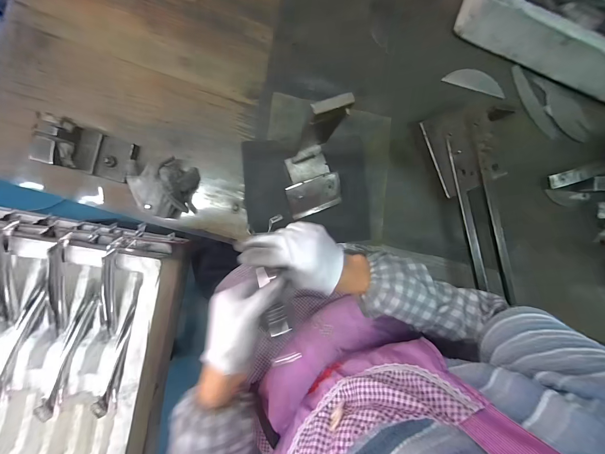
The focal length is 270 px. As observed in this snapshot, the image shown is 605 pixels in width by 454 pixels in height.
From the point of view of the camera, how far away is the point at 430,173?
0.467m

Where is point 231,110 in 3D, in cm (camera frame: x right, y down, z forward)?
(-11.8, -19.4, 44.3)

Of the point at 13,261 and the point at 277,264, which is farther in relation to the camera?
the point at 13,261

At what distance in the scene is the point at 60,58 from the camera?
1.353 ft

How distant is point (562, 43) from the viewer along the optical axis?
43.3cm

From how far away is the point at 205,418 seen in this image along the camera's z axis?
270 millimetres

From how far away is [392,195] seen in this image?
1.656ft

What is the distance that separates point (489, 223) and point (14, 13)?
2.722 ft

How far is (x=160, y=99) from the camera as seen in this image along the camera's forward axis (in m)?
0.430

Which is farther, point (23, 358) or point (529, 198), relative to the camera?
point (529, 198)

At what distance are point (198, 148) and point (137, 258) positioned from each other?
196 millimetres

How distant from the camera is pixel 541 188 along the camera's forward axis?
1.669 feet

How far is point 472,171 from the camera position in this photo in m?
0.460

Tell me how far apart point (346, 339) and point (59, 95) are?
582 millimetres

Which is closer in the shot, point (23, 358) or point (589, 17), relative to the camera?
point (23, 358)

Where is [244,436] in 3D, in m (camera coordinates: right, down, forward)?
(-0.063, 0.227, 0.290)

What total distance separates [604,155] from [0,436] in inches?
44.27

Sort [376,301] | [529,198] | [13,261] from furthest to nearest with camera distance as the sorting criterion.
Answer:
[529,198] → [13,261] → [376,301]

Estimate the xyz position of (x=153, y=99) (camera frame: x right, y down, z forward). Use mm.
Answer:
(-239, -206, 429)

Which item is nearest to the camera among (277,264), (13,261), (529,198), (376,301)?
(277,264)

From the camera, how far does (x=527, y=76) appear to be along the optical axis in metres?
0.514

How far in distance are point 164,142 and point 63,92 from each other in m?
0.161

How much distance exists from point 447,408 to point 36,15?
28.48 inches
